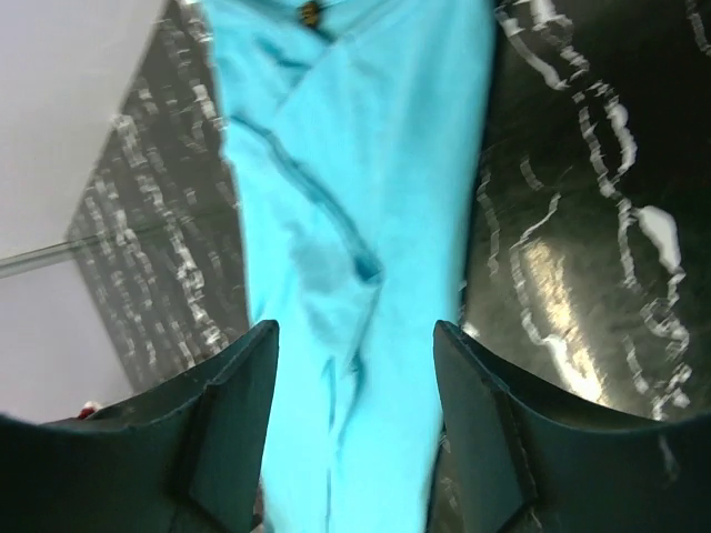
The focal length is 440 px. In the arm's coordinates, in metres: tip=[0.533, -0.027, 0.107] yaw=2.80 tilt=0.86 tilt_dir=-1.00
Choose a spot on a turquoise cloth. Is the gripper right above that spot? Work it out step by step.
Turquoise cloth: pixel (353, 119)
Spot straight below the gripper: (492, 253)
Gap right in the picture ≈ -0.084 m
Gap up in the picture ≈ 0.061 m
Picture right, in the arm's axes = (cos(yaw), sin(yaw)) = (cos(2.80), sin(2.80)) = (-0.942, 0.335)
Picture up, in the arm's axes = (-sin(yaw), cos(yaw)) = (-0.335, -0.942)
Move = gap right × picture right + gap up × picture up = -0.084 × (-0.942, 0.335) + 0.061 × (-0.335, -0.942) = (0.059, -0.086) m
Goal = tip + move = (0.533, -0.027) + (0.059, -0.086) = (0.592, -0.113) m
Distance to move = √(0.059² + (-0.086)²) = 0.104 m
Lined up (within 0.02 m)? 0.104 ≥ 0.02, so no
